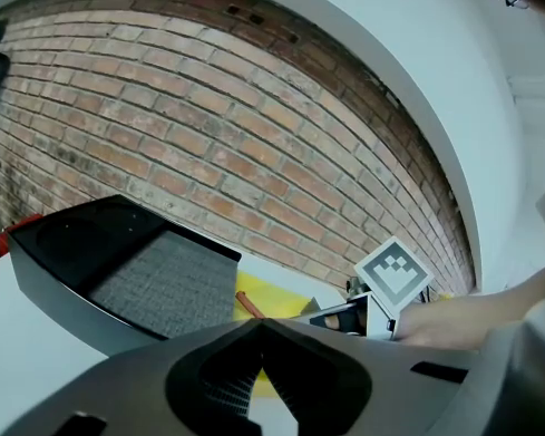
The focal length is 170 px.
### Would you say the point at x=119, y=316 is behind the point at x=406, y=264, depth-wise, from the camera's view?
no

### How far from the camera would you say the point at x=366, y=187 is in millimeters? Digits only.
537

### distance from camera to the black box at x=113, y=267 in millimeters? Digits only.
126

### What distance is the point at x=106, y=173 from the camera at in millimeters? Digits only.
348

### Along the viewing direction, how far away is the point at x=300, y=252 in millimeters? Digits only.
551

